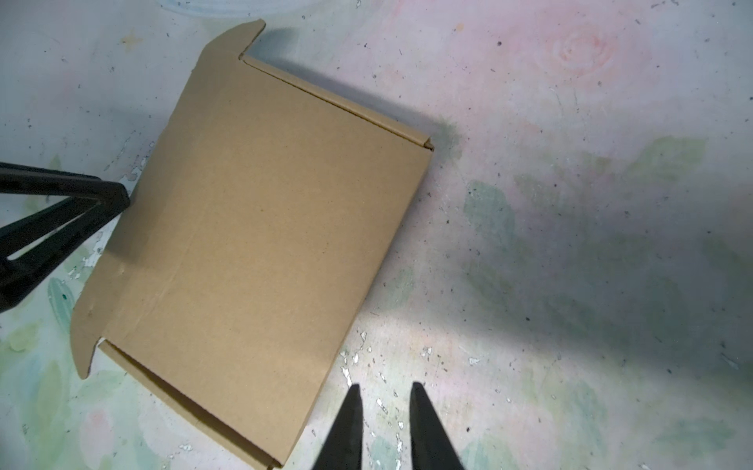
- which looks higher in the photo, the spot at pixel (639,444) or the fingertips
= the fingertips
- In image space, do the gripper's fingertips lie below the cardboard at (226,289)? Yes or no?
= yes
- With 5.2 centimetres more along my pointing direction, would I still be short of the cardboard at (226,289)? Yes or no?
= yes
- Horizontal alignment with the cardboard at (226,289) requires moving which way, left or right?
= left
